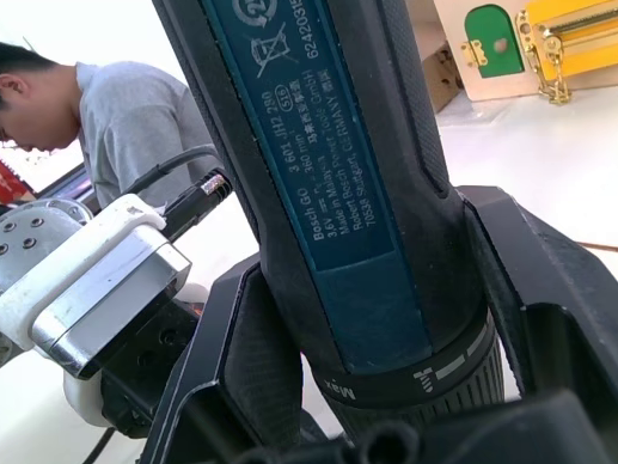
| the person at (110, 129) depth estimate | 836 millimetres. |
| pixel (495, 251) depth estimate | 63 millimetres. |
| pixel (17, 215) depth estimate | 212 millimetres. |
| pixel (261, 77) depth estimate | 61 millimetres. |
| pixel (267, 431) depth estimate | 66 millimetres. |
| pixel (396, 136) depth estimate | 63 millimetres. |
